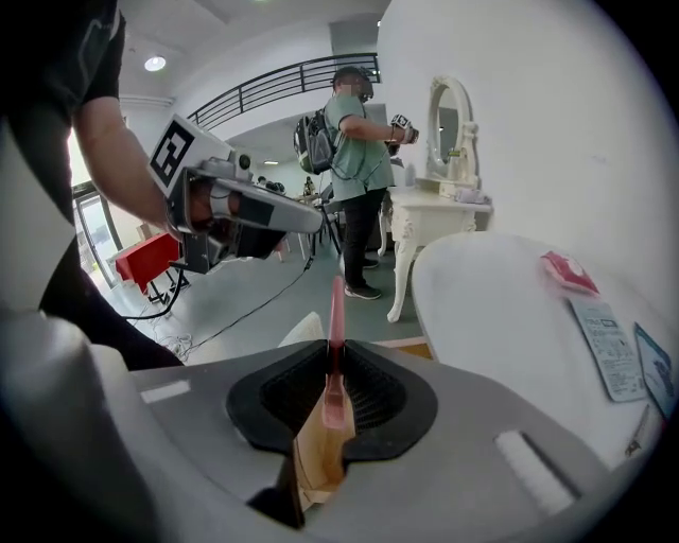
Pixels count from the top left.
<question>Please report how much more distance separates the camera from the surface at (320, 298) than from the thin red pen-like stick at (336, 318). (in cm) Round it. Just the number.</question>
<answer>126</answer>
<question>For this image, determine the depth of the surface at (207, 210). (in cm) Round it. Just the number.</question>
<answer>13</answer>
<question>Quick one: depth of the surface at (271, 302)? (in cm) Round it. Just the number.</question>
<answer>140</answer>
<question>The surface at (377, 290) or the surface at (352, 168): which one is farther away from the camera?</question>
<answer>surface at (377, 290)</answer>
